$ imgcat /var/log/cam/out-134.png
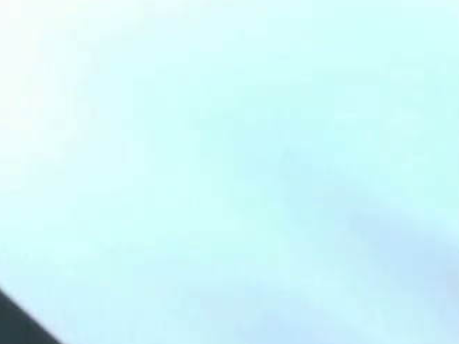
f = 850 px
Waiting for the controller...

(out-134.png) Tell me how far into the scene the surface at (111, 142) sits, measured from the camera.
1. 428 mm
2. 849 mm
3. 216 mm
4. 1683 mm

1.

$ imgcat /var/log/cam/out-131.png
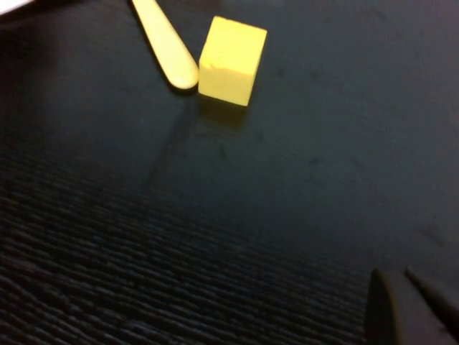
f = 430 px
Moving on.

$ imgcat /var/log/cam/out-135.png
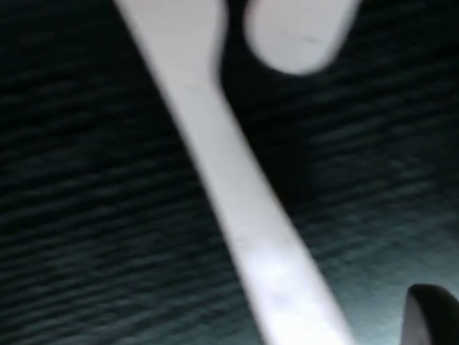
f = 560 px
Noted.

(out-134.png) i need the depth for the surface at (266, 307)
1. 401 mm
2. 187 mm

1.

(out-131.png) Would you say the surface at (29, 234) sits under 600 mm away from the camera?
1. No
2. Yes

2.

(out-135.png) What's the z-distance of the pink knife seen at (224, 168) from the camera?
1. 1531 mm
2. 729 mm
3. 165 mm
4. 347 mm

3.

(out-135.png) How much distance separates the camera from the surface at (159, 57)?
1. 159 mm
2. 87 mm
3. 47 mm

1.

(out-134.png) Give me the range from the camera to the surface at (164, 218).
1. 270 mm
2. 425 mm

2.

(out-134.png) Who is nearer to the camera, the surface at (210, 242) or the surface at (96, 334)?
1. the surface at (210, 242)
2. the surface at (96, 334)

1.

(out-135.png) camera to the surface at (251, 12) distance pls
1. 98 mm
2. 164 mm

2.

